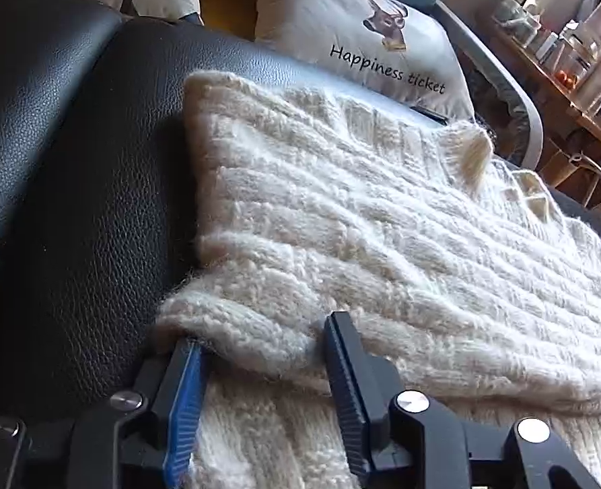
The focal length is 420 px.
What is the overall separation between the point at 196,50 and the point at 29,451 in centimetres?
24.9

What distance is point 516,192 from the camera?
0.303 meters

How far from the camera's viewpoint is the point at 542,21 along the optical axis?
121.8 centimetres

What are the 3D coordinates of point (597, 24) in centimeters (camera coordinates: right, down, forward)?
(122.1, -83.2, 116.3)

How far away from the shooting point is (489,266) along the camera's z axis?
0.193 meters

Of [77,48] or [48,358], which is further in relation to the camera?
[77,48]

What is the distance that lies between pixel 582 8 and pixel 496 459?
188.6 cm

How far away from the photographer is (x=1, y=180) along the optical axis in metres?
0.133

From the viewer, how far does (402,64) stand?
2.404 feet

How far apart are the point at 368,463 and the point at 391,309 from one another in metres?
0.072

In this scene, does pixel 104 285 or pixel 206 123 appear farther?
pixel 206 123

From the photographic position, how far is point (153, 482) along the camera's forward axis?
66 mm

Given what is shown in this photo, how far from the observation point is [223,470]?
0.096 m

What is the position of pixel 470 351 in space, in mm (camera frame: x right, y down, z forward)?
(65, 41, 145)

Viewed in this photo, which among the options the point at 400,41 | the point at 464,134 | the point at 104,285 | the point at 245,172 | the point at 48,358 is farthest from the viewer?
the point at 400,41

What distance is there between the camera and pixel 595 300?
0.250m

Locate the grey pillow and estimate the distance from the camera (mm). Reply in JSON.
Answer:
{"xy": [362, 38], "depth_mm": 686}

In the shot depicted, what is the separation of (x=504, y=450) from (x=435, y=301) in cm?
8.0
